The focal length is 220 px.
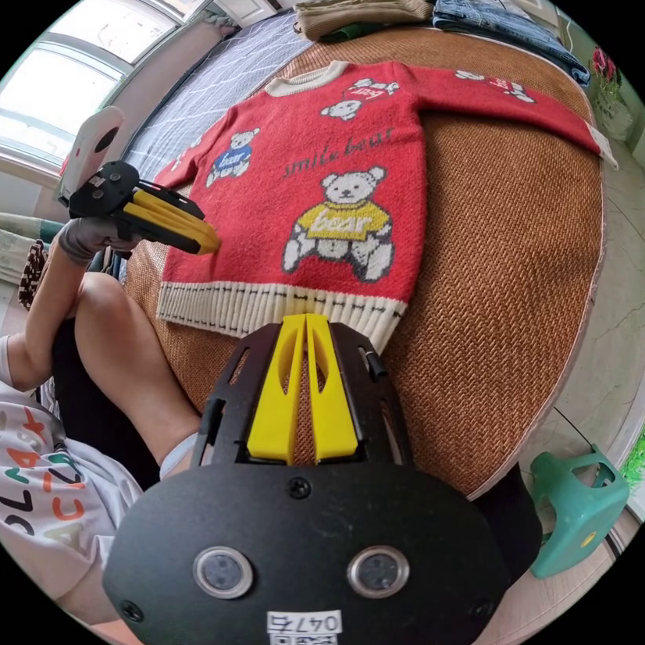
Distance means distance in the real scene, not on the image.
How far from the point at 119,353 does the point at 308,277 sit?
0.269 meters

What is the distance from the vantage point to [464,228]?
5.30 inches

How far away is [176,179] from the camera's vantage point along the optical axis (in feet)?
1.016

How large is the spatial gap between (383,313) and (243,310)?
4.78 inches

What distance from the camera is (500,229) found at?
12.1 cm

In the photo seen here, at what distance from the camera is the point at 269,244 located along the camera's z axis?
0.623 feet

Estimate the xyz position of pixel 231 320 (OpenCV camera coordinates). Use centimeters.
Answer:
(-8.5, -0.2, 19.5)

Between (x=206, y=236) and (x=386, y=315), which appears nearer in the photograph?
(x=386, y=315)

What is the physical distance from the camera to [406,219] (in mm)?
143

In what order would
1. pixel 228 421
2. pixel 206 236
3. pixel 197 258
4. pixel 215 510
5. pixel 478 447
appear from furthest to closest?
1. pixel 197 258
2. pixel 206 236
3. pixel 478 447
4. pixel 228 421
5. pixel 215 510

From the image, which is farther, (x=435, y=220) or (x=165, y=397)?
(x=165, y=397)

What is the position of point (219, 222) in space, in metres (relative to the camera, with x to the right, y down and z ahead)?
(-0.123, -0.119, 0.229)

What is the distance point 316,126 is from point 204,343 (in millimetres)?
278

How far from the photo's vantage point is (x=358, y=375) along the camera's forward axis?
0.275 ft

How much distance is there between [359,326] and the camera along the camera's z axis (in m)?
0.145

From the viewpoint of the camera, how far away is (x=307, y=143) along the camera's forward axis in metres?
0.198

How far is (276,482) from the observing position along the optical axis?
1.78 inches

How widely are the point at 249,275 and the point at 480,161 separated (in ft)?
0.777

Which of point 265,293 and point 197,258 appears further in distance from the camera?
point 197,258

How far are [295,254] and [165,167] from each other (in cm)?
54.2

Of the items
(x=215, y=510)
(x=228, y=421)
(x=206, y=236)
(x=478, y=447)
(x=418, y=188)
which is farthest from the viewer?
(x=206, y=236)

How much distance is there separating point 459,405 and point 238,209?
27.6 centimetres

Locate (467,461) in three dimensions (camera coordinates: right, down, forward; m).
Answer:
(0.095, 0.089, 0.107)
